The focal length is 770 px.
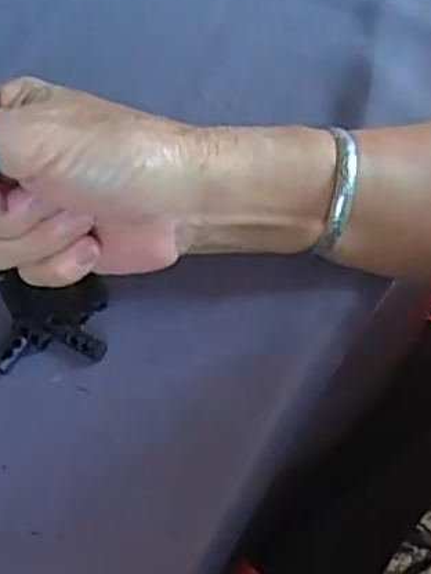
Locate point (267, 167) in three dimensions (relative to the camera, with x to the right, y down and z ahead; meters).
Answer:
(0.021, -0.048, 0.321)

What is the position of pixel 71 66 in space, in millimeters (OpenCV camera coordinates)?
(-79, -119, 441)

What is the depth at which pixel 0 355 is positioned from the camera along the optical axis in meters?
0.348

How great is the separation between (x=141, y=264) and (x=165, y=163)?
49mm

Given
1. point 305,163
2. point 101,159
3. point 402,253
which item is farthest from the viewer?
point 402,253

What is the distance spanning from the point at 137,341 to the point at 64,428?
0.165 ft

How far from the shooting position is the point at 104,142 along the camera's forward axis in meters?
0.291

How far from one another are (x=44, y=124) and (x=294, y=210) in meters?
0.107

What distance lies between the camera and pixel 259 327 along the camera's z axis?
0.356m

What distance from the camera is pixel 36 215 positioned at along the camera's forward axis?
310mm

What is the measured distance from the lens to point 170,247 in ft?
1.072

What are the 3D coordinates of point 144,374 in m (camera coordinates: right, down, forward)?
(-0.032, 0.040, 0.347)

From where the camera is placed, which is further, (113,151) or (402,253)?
(402,253)

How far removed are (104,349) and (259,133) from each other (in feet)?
0.378

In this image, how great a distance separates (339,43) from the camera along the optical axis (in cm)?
44.2

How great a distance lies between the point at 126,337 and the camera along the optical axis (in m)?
0.349

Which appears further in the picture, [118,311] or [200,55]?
[200,55]

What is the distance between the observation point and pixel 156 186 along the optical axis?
302 millimetres

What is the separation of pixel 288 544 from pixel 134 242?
0.631 feet

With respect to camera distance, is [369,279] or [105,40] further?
[105,40]

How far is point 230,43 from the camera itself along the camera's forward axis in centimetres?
43.9

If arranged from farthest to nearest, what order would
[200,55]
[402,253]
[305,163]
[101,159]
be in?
1. [200,55]
2. [402,253]
3. [305,163]
4. [101,159]

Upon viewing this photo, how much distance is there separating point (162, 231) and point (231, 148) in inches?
1.67
